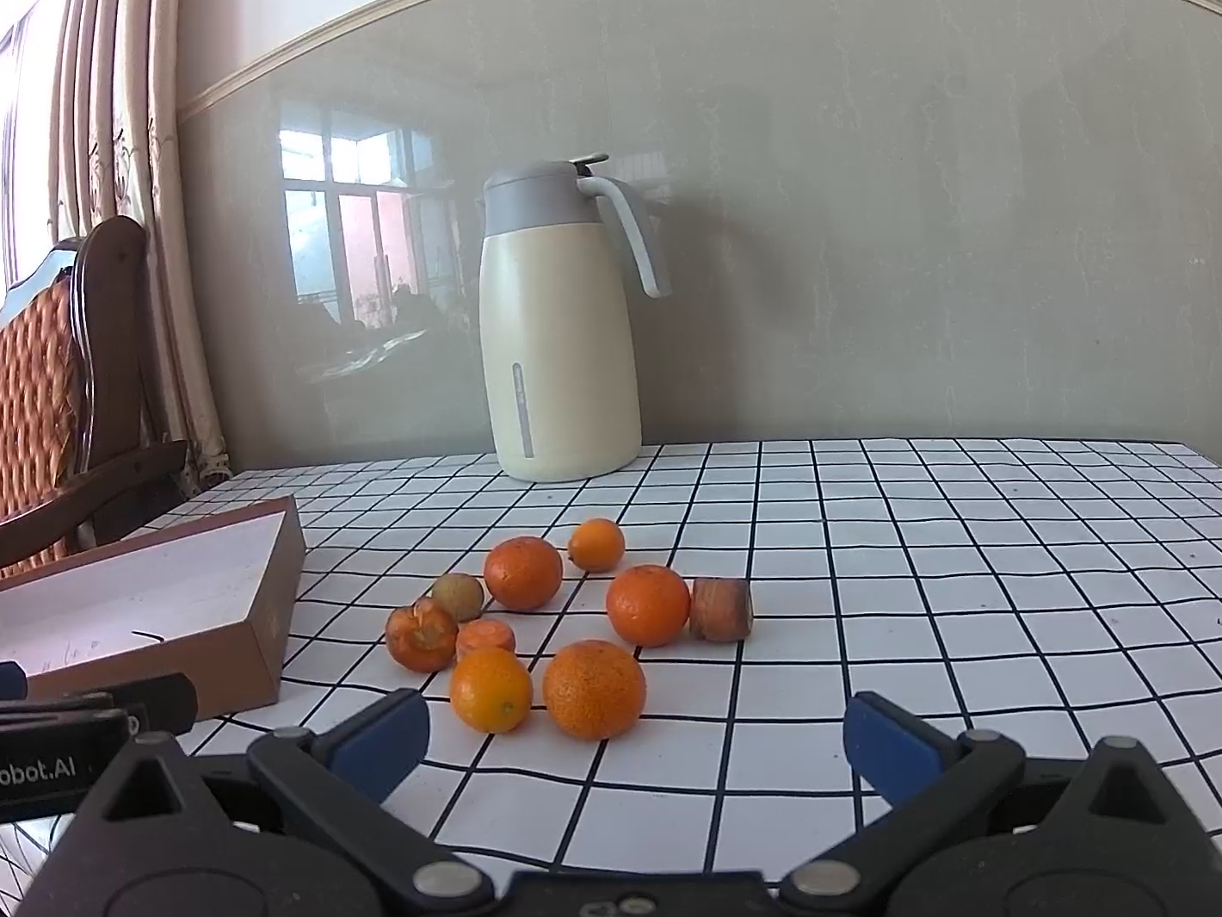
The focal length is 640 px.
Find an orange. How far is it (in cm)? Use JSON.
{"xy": [594, 680], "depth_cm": 23.3}
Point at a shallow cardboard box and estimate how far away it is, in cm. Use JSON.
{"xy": [197, 598], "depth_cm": 38.5}
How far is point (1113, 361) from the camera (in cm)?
51.4
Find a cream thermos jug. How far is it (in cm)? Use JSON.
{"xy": [556, 323], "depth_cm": 49.3}
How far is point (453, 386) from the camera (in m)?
0.676
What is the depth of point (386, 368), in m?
0.685
